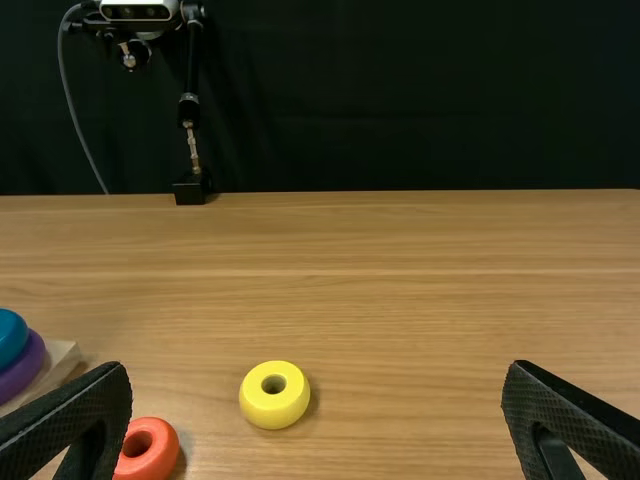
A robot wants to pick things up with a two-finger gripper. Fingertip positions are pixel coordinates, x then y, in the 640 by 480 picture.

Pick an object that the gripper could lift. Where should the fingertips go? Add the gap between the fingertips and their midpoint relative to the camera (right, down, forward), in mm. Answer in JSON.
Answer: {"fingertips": [[226, 410], [325, 393]], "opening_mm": 70, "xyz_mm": [-26, 113, 274]}

